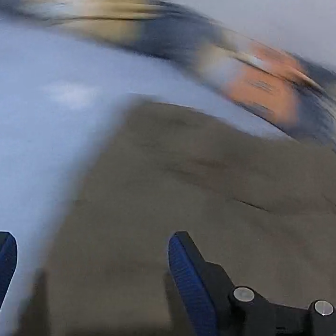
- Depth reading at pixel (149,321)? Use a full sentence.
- Along the camera's viewing axis, pixel (149,321) is 12.8 cm out.
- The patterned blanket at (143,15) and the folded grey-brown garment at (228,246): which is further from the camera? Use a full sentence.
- Between the patterned blanket at (143,15) and the folded grey-brown garment at (228,246), the one lying at greater depth is the patterned blanket.
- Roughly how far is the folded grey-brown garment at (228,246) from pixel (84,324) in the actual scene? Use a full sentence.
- In the real scene, the folded grey-brown garment at (228,246) and pixel (84,324) are separated by 9.9 cm, point to point.
